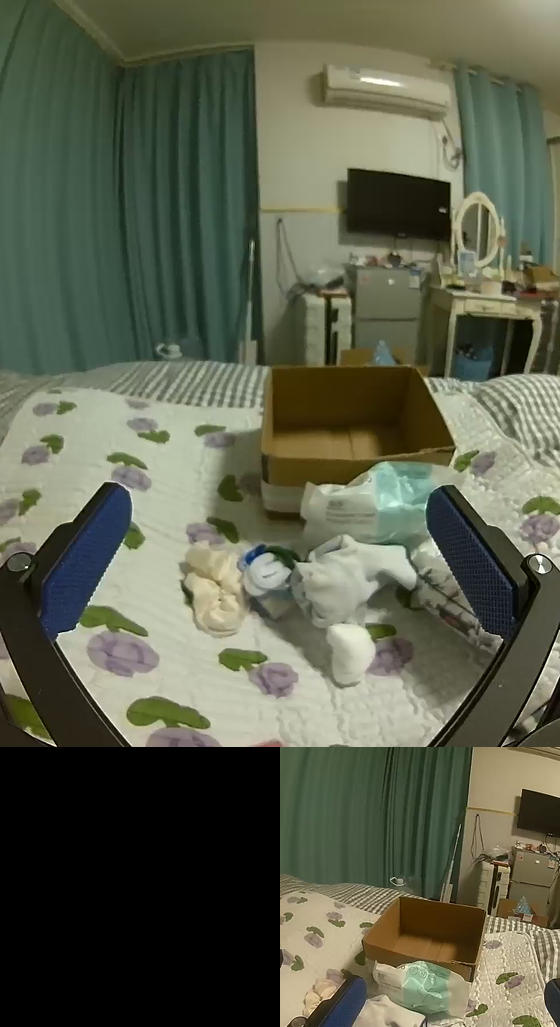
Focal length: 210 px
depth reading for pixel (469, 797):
2.11 m
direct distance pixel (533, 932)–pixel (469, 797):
1.95 m
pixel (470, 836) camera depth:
2.20 m
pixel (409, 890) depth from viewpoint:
1.93 m
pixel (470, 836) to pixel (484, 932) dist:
1.94 m
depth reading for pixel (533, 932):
0.51 m
